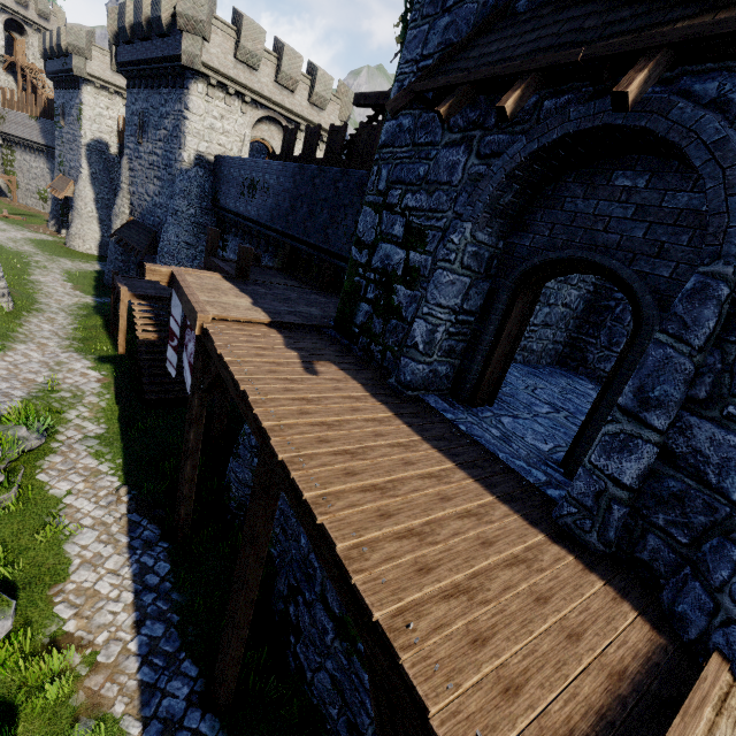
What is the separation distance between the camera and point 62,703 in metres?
6.04

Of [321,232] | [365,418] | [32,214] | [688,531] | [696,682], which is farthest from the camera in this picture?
[32,214]

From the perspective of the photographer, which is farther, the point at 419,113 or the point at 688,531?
the point at 419,113

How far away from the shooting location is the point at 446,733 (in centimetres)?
208

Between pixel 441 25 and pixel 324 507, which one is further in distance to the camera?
pixel 441 25

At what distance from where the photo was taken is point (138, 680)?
6.55 metres

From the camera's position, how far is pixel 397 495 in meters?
3.90

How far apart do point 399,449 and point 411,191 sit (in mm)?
4715

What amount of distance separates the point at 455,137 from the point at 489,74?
138 cm

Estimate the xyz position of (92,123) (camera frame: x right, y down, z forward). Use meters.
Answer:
(-23.58, -20.92, 31.50)

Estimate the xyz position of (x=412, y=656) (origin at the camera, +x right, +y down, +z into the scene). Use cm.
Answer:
(29, 190, 242)

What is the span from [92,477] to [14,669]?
15.8 feet

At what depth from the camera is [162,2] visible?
18.3 m

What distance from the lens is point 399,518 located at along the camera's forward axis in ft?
11.8

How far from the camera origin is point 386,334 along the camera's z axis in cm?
721

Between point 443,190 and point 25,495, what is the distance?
12.0m

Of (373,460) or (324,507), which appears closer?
(324,507)

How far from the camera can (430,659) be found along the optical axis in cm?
243

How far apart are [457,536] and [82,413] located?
1416 cm

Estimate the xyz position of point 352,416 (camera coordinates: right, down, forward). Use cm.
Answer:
(-22, 70, 524)

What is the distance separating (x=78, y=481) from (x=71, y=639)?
4407 mm

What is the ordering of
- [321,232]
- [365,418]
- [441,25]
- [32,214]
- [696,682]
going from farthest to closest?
[32,214], [321,232], [441,25], [365,418], [696,682]

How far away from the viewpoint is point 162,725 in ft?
20.0
